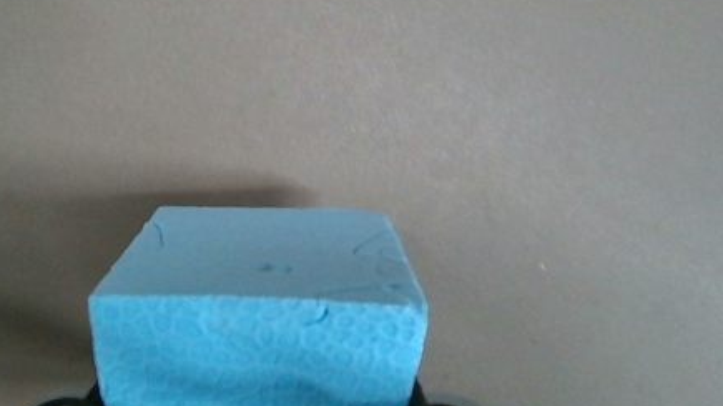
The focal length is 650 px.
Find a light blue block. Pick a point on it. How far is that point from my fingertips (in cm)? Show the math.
Where the fingertips would meet: pixel (267, 385), depth ≈ 16.4 cm
Light blue block: pixel (260, 333), depth ≈ 11.5 cm
Forward = object depth - fingertip depth = 11.5 - 16.4 = -4.9 cm
Right of the fingertips ≈ 0.2 cm
Down from the fingertips ≈ -2.8 cm
Total distance = sqrt(forward^2 + right^2 + down^2) = sqrt((-4.9)^2 + 0.2^2 + (-2.8)^2) = 5.6 cm
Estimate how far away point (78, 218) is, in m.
0.174
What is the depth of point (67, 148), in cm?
17.1
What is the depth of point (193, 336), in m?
0.114
